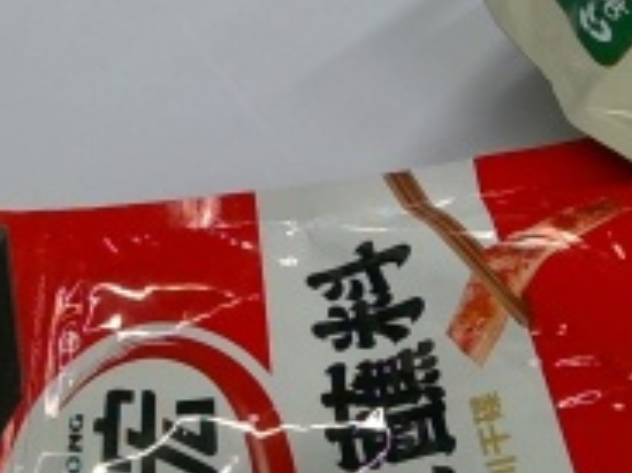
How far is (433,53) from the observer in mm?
244

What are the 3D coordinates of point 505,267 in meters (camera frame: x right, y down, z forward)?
(0.043, 0.007, 0.176)

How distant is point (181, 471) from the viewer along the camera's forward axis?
0.529 ft

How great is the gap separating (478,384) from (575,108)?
7.2 cm

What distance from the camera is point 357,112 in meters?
0.231

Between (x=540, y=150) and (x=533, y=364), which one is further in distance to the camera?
(x=540, y=150)

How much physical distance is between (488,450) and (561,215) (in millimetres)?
59

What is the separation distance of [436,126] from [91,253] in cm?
10.7

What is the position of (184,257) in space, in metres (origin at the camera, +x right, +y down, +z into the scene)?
(-0.034, 0.005, 0.193)

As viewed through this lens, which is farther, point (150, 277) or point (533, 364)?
point (150, 277)

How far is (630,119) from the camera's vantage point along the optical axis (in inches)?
7.39

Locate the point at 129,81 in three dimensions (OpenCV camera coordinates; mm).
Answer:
(-63, -52, 246)

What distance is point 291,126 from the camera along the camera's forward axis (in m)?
0.229

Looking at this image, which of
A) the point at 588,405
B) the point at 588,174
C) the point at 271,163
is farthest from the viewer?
the point at 271,163

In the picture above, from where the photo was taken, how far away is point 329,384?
17.2 centimetres

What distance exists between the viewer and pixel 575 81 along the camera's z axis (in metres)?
0.191

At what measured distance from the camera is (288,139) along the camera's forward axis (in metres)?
0.225

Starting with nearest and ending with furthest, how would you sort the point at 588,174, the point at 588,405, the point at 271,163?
the point at 588,405, the point at 588,174, the point at 271,163

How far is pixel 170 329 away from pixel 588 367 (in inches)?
3.67

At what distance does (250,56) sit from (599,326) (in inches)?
5.64

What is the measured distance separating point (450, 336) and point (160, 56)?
144 mm

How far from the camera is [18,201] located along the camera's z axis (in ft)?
0.711

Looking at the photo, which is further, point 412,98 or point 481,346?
point 412,98
